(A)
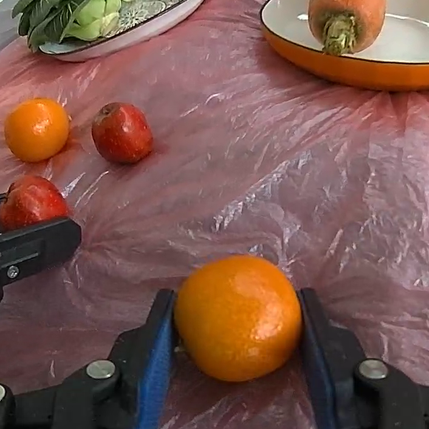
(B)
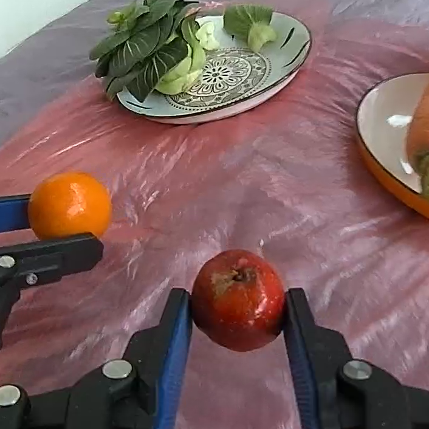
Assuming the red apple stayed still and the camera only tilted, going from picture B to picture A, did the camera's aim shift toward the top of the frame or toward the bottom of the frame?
toward the bottom of the frame
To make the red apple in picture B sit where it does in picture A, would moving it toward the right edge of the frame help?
no
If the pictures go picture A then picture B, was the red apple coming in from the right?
no
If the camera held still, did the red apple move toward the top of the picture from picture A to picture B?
no
